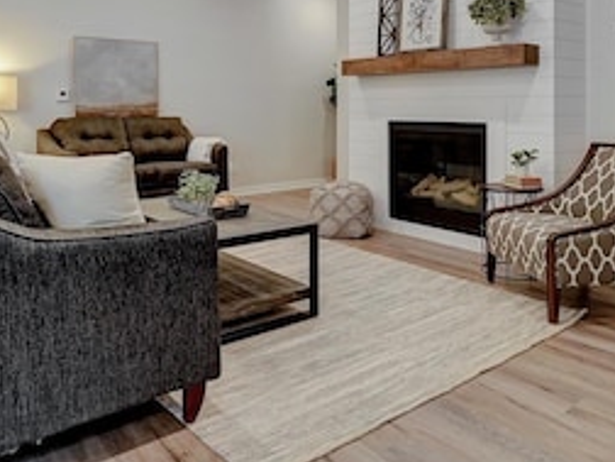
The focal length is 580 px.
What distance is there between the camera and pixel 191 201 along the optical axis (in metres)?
3.13

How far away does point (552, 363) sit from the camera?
2.62 meters

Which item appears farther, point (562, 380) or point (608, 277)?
point (608, 277)

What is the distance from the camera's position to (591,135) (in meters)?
4.19

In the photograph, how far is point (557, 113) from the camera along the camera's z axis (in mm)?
3921

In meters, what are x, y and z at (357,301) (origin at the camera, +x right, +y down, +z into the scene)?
(0.25, 0.34, 3.28)

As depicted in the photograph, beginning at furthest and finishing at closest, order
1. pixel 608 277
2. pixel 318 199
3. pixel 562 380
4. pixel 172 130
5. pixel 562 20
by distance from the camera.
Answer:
pixel 172 130 > pixel 318 199 > pixel 562 20 > pixel 608 277 > pixel 562 380

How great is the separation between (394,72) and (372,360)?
9.23 feet

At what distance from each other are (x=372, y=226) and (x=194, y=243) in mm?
3262

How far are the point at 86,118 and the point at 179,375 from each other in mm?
4263

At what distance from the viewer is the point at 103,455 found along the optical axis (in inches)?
75.5

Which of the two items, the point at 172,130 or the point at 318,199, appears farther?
the point at 172,130

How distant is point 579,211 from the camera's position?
356 cm

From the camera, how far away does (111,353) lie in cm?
180

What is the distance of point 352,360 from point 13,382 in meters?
1.37

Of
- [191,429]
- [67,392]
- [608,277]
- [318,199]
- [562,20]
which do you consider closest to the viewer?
[67,392]

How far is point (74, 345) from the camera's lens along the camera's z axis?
5.65ft

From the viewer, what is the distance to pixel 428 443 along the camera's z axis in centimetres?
203

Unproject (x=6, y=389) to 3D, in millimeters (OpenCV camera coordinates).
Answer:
(-828, 412, 1621)

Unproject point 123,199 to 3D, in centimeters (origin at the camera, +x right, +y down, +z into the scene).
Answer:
(-71, -14, 216)

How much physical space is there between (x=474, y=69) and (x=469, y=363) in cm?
248

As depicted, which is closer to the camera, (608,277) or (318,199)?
(608,277)

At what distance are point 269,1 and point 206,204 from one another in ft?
15.5
